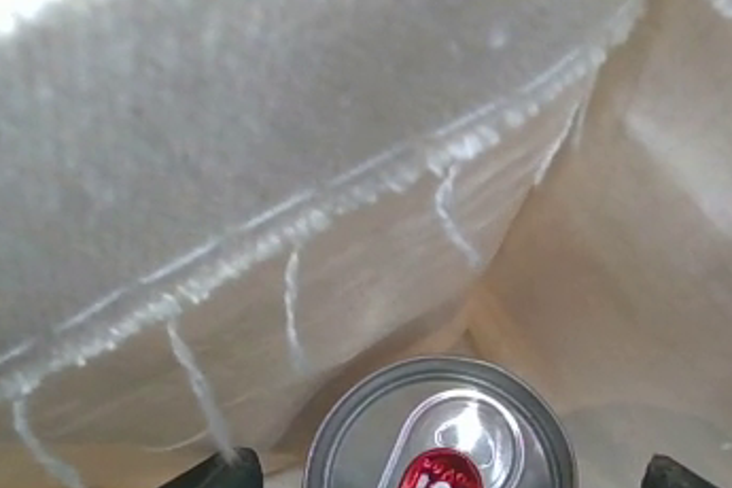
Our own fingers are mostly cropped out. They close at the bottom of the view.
**Question:** Quick one: fingertip distance to the silver-topped can seen at column 438, row 478? Answer in a sentence.
**Answer:** From the end effector fingertips to the silver-topped can seen at column 438, row 478 it is 0.6 centimetres.

